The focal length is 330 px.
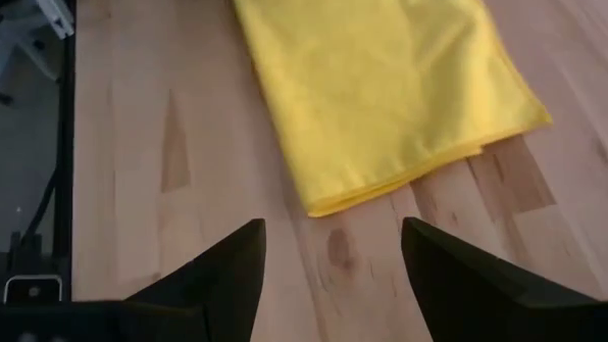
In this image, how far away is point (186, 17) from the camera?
365 mm

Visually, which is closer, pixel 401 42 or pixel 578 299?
pixel 578 299

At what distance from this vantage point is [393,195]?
0.25 meters

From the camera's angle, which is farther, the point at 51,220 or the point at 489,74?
the point at 51,220

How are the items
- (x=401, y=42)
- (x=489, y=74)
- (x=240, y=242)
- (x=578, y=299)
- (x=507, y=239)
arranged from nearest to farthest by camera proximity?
(x=578, y=299) < (x=240, y=242) < (x=507, y=239) < (x=489, y=74) < (x=401, y=42)

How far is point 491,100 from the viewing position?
0.25 metres

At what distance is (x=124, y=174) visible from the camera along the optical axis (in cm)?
32.3

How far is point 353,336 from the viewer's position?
0.752 feet

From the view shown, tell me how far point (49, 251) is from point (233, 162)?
192mm

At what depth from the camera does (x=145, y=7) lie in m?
0.39

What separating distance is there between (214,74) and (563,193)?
0.31m

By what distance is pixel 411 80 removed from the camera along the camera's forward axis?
27.2 centimetres

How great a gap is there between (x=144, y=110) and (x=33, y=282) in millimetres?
180

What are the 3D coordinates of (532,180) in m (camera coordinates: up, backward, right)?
(-0.007, -0.230, 0.161)

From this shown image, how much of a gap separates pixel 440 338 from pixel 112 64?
41.7cm

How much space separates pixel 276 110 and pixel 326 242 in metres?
0.12

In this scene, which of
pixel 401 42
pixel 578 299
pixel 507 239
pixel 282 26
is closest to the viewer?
pixel 578 299

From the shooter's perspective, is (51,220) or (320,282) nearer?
(320,282)

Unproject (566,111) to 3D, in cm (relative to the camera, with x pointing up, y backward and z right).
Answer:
(4.3, -23.7, 19.1)

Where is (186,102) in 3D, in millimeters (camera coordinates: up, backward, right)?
(68, -330, -117)

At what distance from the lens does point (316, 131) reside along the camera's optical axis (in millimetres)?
279

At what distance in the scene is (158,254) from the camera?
0.29 metres

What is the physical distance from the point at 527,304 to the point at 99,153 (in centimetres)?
37.9
